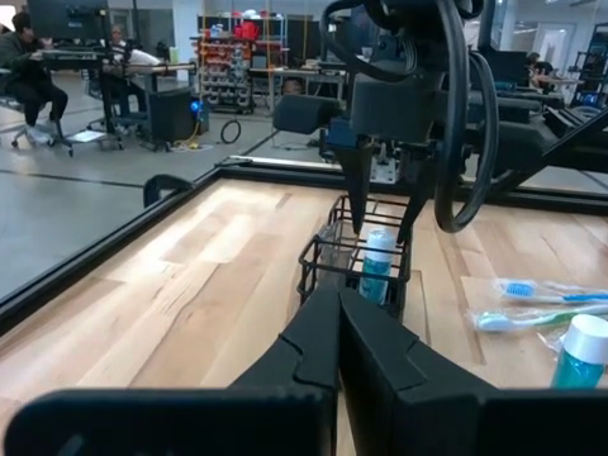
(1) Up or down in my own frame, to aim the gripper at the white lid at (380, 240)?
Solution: down
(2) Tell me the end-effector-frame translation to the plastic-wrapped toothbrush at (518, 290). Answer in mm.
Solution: 241 millimetres to the right, 168 millimetres down, 322 millimetres forward
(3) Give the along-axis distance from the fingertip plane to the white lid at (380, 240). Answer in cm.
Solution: 26.1 centimetres
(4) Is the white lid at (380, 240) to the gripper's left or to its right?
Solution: right
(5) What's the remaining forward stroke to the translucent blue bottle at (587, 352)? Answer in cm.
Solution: 11.8 centimetres
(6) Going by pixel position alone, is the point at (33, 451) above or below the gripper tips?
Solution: below
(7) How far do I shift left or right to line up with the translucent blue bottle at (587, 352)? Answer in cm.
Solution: 17.1 centimetres to the right
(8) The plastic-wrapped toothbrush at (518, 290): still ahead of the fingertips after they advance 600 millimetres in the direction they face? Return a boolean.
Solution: false
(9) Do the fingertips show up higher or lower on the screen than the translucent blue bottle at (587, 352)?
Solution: higher
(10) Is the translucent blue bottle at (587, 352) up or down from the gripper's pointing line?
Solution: down
